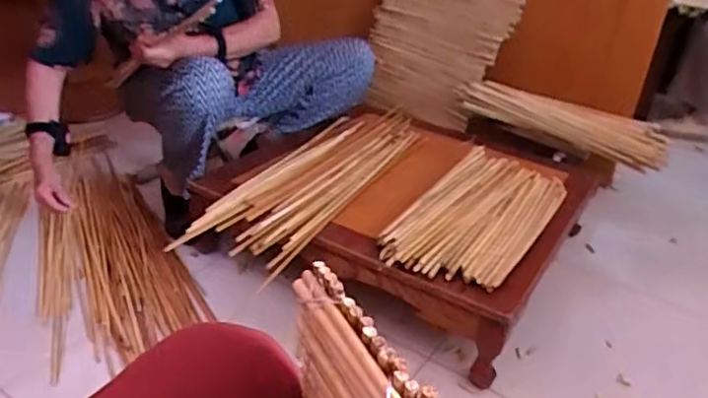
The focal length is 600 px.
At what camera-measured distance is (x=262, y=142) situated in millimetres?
1541

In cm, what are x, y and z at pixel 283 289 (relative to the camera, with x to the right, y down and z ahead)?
(-13.8, 17.7, 118.0)

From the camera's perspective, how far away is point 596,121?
148.9 cm

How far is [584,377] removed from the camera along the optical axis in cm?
106.8

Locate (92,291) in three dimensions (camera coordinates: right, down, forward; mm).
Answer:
(-497, 175, 1142)

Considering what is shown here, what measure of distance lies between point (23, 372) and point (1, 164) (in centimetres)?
72.4

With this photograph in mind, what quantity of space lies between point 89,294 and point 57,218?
0.809 feet

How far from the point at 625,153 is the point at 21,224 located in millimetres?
1412

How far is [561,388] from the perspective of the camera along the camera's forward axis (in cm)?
104.3

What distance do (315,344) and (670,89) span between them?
2.458 metres

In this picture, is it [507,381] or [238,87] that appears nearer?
[507,381]

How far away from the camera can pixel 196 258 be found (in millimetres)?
1290

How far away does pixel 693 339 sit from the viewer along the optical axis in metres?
1.177

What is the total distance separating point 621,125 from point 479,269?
0.715 metres

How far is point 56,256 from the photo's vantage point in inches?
48.84

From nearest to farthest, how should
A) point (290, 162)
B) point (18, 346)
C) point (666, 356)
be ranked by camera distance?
point (18, 346) → point (666, 356) → point (290, 162)

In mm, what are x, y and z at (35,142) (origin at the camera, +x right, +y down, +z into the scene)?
(-667, -119, 1262)

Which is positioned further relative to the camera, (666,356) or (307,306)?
(666,356)

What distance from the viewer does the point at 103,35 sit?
131.0 cm

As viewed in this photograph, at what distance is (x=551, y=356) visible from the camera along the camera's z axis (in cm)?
110.1

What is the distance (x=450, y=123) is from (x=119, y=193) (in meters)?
0.917

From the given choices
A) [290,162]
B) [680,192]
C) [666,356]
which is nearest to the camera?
[666,356]

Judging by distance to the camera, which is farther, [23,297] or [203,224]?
[23,297]
